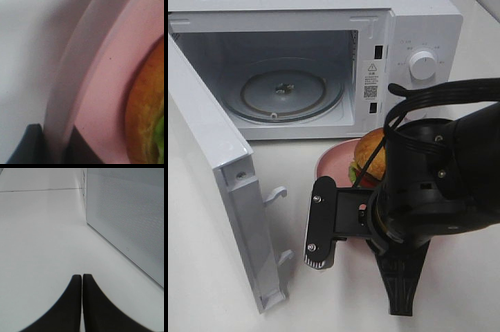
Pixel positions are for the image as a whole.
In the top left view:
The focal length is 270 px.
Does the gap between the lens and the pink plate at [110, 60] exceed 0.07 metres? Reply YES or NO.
YES.

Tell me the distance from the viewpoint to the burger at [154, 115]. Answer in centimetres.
12.5 centimetres.

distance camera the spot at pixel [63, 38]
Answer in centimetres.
17.1 centimetres.

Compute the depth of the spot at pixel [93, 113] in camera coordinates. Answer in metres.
0.123 metres.

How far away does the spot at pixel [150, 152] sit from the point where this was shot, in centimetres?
12.8 centimetres.

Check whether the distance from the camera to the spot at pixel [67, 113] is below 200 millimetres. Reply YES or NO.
YES.

